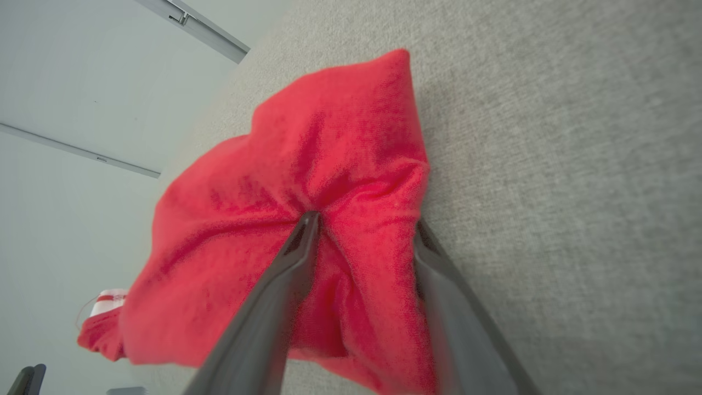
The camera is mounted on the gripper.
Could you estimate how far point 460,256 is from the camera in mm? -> 87
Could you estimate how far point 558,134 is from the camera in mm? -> 76
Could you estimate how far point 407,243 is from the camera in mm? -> 86
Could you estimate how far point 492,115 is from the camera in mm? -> 90
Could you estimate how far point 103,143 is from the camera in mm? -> 1055
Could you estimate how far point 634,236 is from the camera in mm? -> 61
